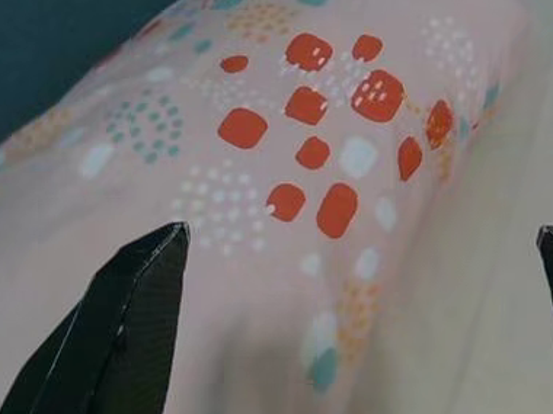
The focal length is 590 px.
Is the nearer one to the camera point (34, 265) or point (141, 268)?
point (141, 268)

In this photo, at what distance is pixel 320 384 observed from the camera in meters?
0.367

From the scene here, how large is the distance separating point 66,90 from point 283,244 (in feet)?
1.110

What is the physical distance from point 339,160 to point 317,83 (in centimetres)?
6.2

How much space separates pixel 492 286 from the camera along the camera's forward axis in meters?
0.411

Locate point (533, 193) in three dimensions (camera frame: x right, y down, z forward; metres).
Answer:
(0.203, -0.011, 0.451)

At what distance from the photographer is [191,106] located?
15.54 inches

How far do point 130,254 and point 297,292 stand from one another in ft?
0.838

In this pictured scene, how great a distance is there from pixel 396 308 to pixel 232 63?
21.2 centimetres

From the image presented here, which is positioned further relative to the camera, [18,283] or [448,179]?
[448,179]

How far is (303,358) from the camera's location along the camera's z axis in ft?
1.160

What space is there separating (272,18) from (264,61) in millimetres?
62

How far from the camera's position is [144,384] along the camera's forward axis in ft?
0.299

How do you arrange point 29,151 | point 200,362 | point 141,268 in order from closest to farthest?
point 141,268
point 200,362
point 29,151

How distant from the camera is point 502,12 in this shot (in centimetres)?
48.3

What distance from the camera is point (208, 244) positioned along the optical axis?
0.334m

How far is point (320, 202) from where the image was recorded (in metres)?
0.367

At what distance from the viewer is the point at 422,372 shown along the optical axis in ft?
1.272

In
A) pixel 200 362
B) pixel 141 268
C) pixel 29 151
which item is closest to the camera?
pixel 141 268

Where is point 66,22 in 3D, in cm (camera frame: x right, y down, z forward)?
(-19.9, -17.6, 55.9)

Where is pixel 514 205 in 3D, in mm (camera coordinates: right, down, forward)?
(186, -1, 448)

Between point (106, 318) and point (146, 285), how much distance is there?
0.036ft

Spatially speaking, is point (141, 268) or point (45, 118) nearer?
point (141, 268)
